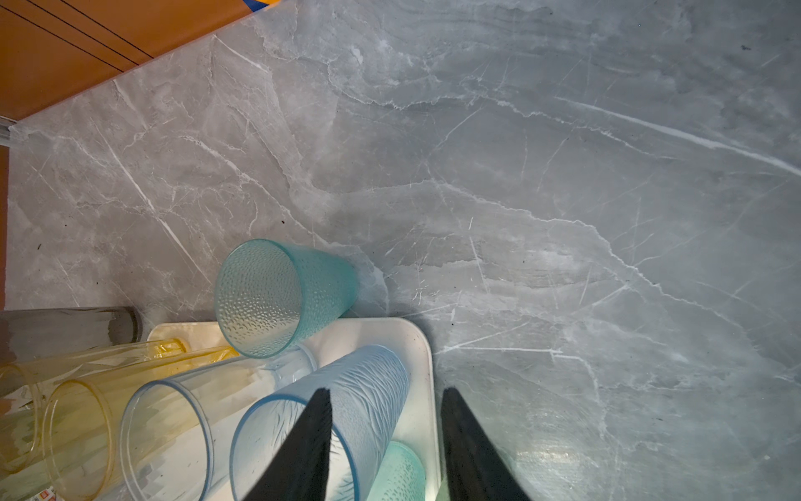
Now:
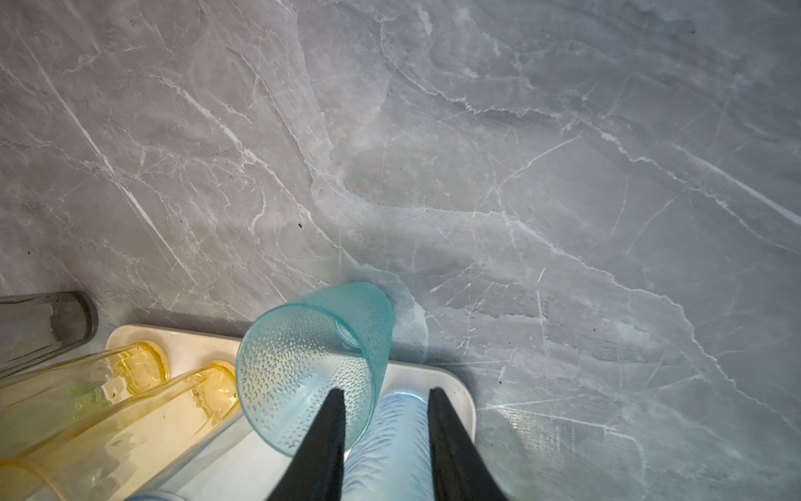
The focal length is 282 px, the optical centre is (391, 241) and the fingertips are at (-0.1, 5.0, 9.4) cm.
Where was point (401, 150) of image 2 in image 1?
[351, 149]
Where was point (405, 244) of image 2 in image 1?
[362, 220]
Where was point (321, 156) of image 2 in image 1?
[295, 166]
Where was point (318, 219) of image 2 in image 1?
[295, 214]
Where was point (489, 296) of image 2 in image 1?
[432, 249]
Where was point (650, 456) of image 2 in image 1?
[599, 374]
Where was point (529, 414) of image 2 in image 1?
[482, 350]
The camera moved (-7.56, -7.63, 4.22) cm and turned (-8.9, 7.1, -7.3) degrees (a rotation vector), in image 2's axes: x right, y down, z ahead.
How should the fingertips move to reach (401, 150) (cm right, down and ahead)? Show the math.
Match in image 1: (351, 149)
Lens distortion: small
Corrected for the turn = (351, 149) rotated by (8.9, -7.1, 7.3) degrees = (327, 87)
Parallax in x = 327 - 401 = -74 px
Pixels from centre = 327 - 391 = -64 px
Depth = (focal length * move right - pixels from centre * move ahead) / parallax = (282 * (-7.56) - (-64) * 4.22) / (-74) = (-2131.92 - (-270.08)) / (-74) = -1861.84 / (-74) = 25.2 cm
Right of the camera ~ 1.0 cm
Down from the camera ~ -7.6 cm
From the fingertips = (right, down, depth) - fingertips = (1.0, -7.6, 25.2) - (-0.1, 5.0, 9.4) = (1.1, -12.6, 15.8) cm
Would the fingertips close on that exact spot? no
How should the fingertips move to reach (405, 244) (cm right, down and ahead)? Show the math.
Match in image 1: (362, 220)
Lens distortion: small
Corrected for the turn = (362, 220) rotated by (8.9, -7.1, 7.3) degrees = (331, 168)
Parallax in y = 168 - 244 = -76 px
Pixels from centre = 168 - 241 = -73 px
Depth = (focal length * move down - pixels from centre * move ahead) / parallax = (282 * (-7.63) - (-73) * 4.22) / (-76) = (-2151.66 - (-308.06)) / (-76) = -1843.6 / (-76) = 24.3 cm
Right of the camera = (x - centre x) * depth / focal length = (405 - 391) * 24.3 / 282 = 1.2 cm
Down from the camera = (y - centre y) * depth / focal length = (244 - 241) * 24.3 / 282 = 0.3 cm
From the fingertips = (right, down, depth) - fingertips = (1.2, 0.3, 24.3) - (-0.1, 5.0, 9.4) = (1.3, -4.7, 14.9) cm
Would the fingertips close on that exact spot? no
